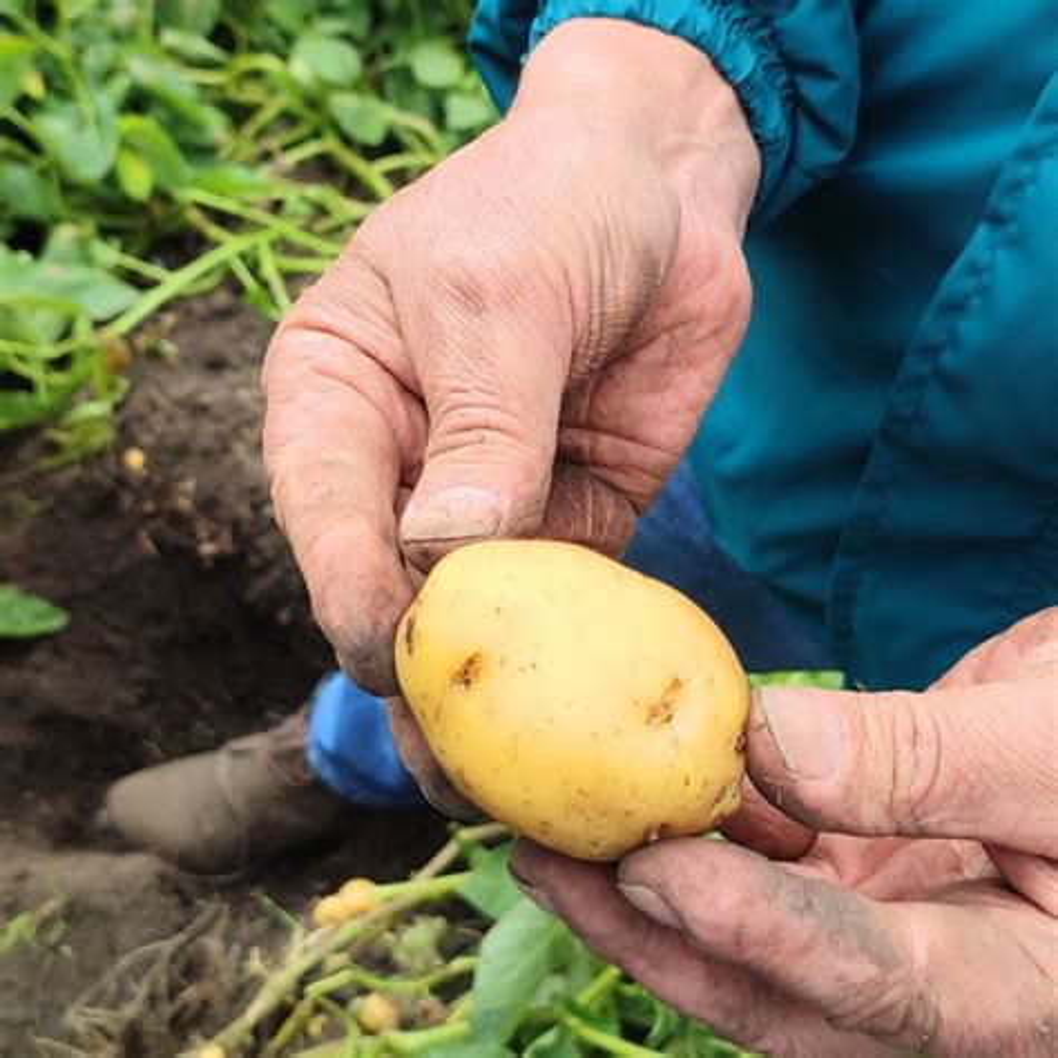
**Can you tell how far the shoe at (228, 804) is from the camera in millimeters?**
1594

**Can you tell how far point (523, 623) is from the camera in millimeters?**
1016

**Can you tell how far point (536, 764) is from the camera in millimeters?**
1007

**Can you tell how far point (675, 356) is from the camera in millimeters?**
1201

